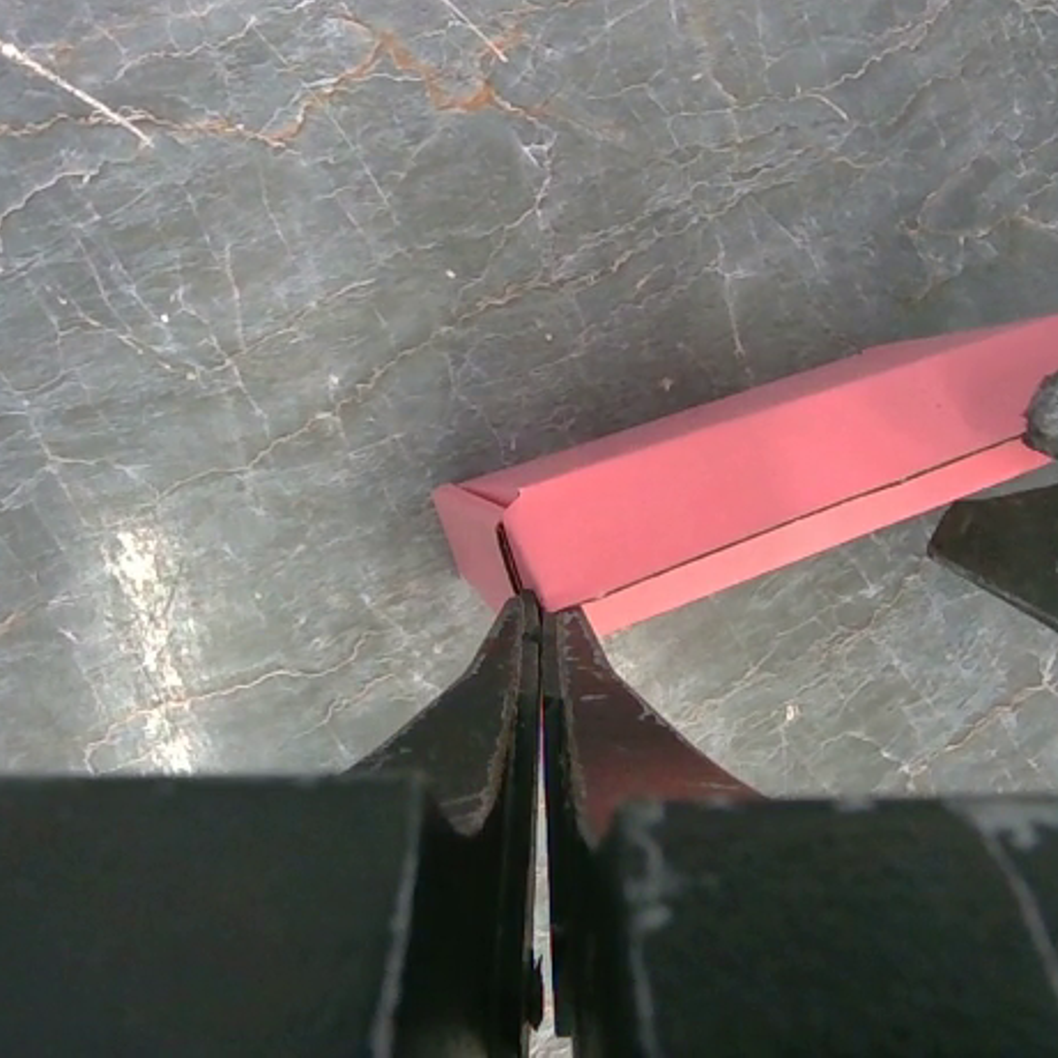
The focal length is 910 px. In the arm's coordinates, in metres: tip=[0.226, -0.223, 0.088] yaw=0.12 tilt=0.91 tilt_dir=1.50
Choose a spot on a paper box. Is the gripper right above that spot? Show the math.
Paper box: pixel (635, 523)
Spot straight below the gripper: (471, 593)
Offset right in the picture ≈ 0.015 m
Offset up in the picture ≈ 0.016 m
Picture right, in the arm's axes = (cos(yaw), sin(yaw)) = (cos(0.12), sin(0.12)) = (0.993, 0.120)
Picture up, in the arm's axes = (-sin(yaw), cos(yaw)) = (-0.120, 0.993)
Move = offset right * picture right + offset up * picture up = 0.015 * (0.993, 0.120) + 0.016 * (-0.120, 0.993) = (0.013, 0.018) m
New position = tip + move = (0.226, -0.223) + (0.013, 0.018) = (0.239, -0.205) m
Distance to move = sqrt(0.013^2 + 0.018^2) = 0.022 m
Lined up (within 0.02 m)? 0.022 >= 0.02, so no
